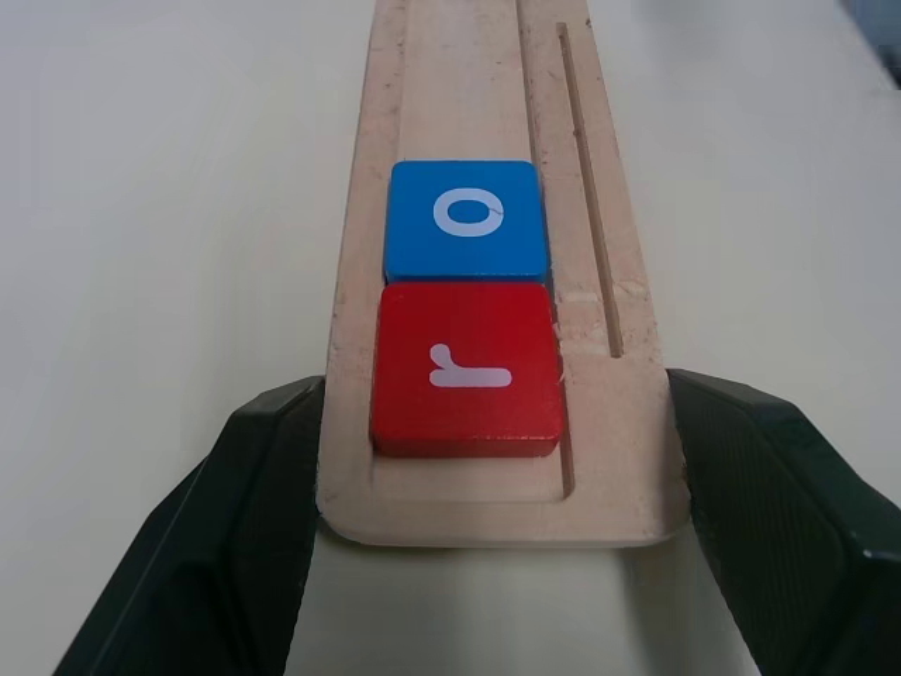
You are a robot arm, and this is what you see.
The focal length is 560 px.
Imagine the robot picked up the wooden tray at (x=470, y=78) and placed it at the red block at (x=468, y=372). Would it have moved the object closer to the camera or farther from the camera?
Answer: closer
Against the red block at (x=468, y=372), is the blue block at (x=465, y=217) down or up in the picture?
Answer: up
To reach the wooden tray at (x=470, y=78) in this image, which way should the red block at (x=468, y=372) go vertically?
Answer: up
